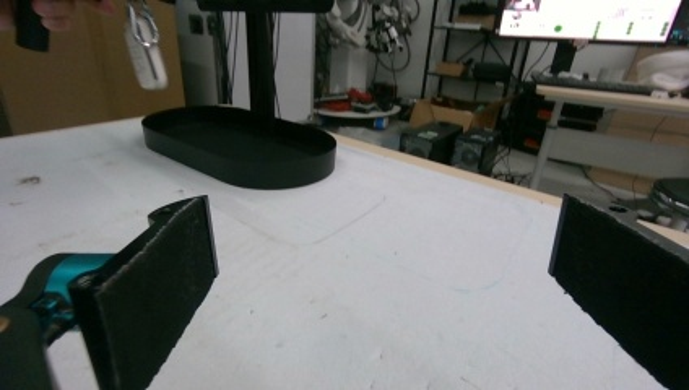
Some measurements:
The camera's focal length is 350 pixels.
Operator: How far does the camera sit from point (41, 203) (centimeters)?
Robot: 32.1 cm, roughly.
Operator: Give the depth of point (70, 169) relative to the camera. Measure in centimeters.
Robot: Its depth is about 39.2 cm.
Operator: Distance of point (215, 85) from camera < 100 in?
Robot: yes
